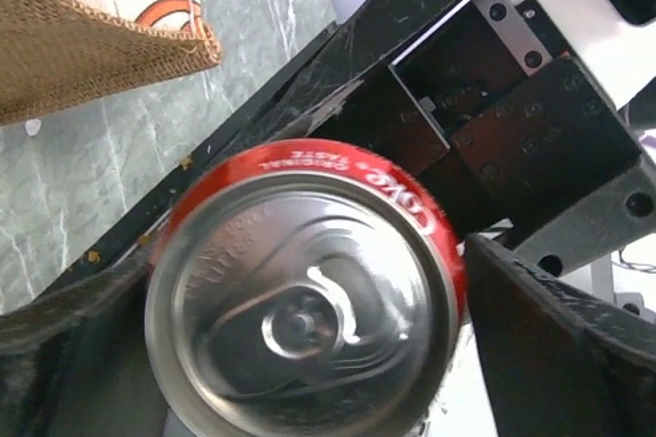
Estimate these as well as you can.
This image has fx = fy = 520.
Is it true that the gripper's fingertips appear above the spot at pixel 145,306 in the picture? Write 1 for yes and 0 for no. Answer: 1
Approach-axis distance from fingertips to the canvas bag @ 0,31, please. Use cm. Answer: 2.1
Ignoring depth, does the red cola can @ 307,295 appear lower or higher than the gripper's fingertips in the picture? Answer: lower
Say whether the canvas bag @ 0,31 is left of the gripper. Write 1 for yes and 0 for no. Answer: 1
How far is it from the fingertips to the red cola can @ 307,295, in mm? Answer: 50
